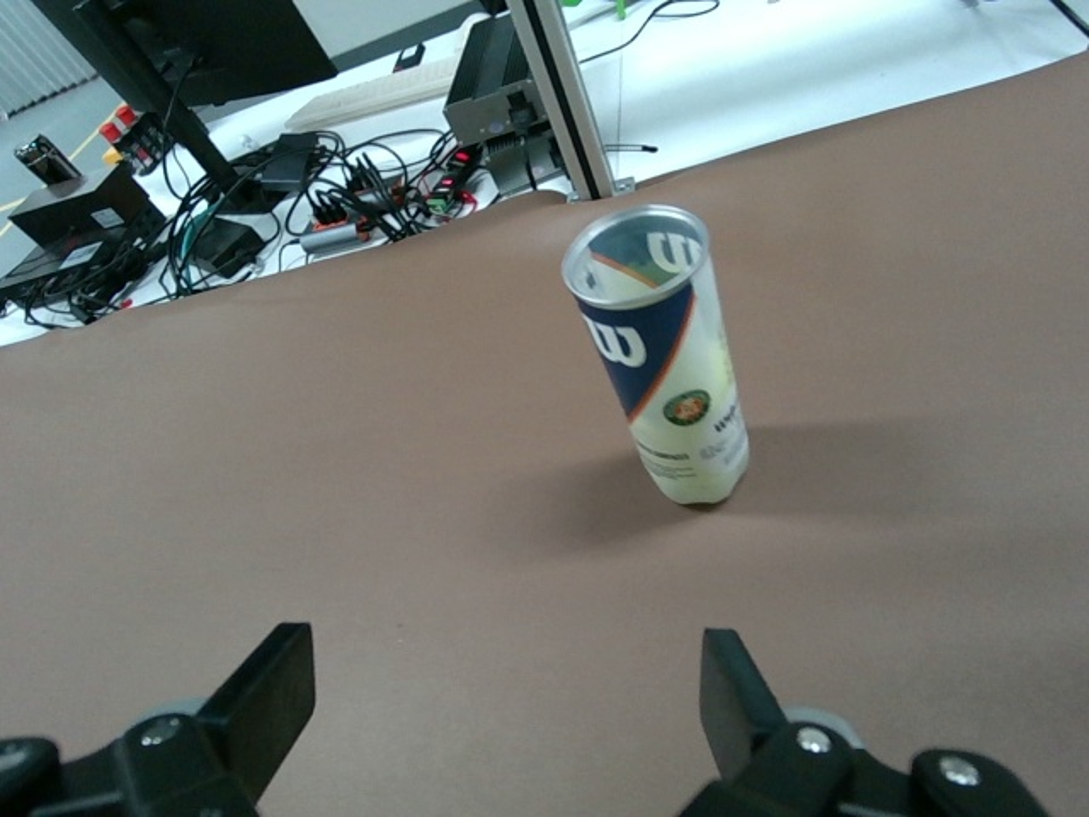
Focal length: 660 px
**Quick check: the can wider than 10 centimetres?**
no

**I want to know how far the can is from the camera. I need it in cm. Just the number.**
37.2

